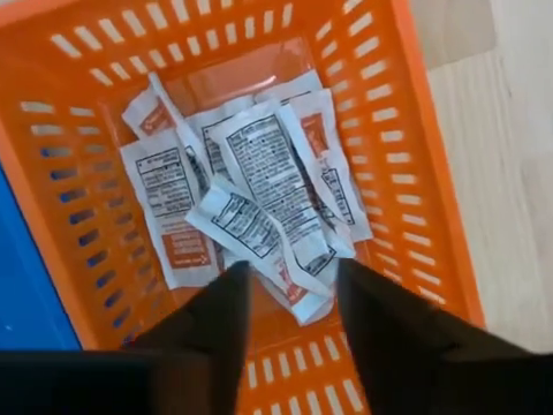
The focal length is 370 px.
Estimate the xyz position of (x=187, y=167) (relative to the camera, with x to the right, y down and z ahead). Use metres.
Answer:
(-0.034, -0.015, 0.138)

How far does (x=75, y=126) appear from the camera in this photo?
0.124 meters

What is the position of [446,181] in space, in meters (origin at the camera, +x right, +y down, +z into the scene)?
(0.047, -0.007, 0.107)

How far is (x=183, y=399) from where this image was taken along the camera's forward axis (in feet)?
0.144

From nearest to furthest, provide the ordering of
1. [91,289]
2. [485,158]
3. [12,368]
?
1. [12,368]
2. [91,289]
3. [485,158]

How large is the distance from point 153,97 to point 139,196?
39 mm

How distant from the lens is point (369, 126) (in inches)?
5.12

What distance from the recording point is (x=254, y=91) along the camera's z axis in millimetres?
147

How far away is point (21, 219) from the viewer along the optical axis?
0.310 feet

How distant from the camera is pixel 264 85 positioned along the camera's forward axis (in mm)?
148

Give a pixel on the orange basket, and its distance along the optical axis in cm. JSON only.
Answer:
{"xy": [427, 197], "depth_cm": 11.4}

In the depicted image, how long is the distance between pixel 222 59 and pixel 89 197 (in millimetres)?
72

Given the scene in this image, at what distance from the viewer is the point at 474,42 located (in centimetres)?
15.6

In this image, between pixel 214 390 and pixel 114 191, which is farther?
pixel 114 191

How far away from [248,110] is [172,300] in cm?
8.5

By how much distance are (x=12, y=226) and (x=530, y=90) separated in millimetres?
196

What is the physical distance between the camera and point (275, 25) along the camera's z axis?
0.137 m

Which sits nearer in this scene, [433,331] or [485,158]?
[433,331]
